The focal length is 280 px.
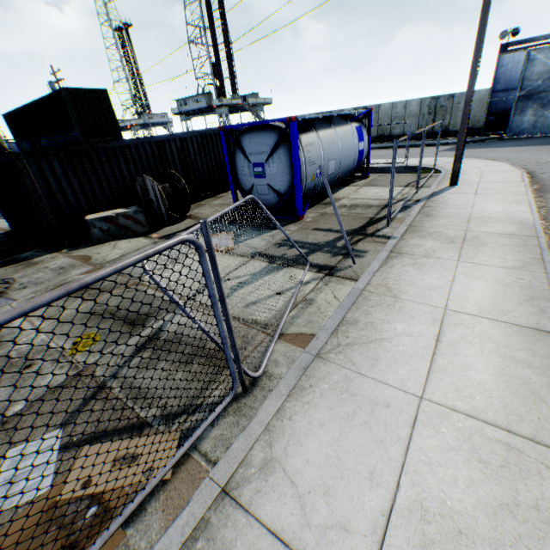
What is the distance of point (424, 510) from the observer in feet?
7.35

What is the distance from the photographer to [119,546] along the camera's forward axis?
226 cm

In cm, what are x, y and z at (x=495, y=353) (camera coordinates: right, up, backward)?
(283, -101, -353)

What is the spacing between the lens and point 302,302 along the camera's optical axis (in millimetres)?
5012

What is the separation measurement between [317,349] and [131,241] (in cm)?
779

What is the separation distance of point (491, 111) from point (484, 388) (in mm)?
28118

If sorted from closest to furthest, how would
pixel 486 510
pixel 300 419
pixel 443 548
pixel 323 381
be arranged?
pixel 443 548 < pixel 486 510 < pixel 300 419 < pixel 323 381

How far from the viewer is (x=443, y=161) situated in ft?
50.6

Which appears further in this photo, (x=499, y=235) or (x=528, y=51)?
(x=528, y=51)

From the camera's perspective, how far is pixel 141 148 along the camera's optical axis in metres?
10.7

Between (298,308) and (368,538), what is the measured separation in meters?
3.08

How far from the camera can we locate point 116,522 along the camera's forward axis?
7.39 ft

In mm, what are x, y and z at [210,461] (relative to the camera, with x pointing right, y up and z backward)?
(-643, -1877, -2762)

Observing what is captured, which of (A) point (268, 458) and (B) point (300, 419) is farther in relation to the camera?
(B) point (300, 419)

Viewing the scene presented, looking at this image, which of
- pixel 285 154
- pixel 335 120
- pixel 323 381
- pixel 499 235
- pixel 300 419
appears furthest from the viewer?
pixel 335 120

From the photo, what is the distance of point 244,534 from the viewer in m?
2.24

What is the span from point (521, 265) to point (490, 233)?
5.59 feet

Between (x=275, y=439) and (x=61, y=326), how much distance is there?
4738 millimetres

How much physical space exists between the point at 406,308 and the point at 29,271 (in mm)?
9806

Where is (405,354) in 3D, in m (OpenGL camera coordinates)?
(1.74, -1.06, -3.68)

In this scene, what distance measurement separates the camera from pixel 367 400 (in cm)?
315

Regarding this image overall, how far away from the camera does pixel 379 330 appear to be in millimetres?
4137
